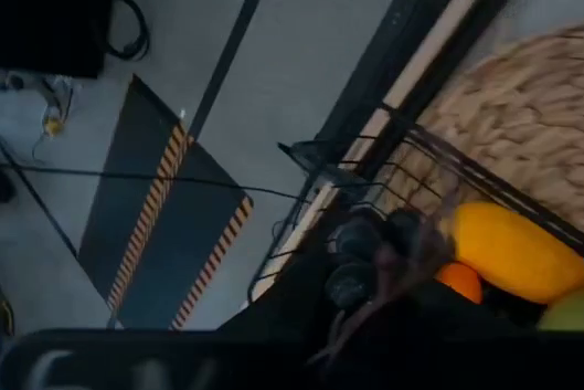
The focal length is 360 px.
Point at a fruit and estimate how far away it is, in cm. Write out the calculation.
Location: (518, 257)
Opposite edges: (500, 287), (540, 227)
Span in the image = sqrt((540 - 500)**2 + (287 - 227)**2) = 72 px
Actual span ~ 5.5 cm
Distance from the camera = focal length * actual span / span in the image = 360 * 5.5 / 72 = 27.5 cm
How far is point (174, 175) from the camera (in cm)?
181.2
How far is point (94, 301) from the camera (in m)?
2.438
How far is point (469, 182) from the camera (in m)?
0.330
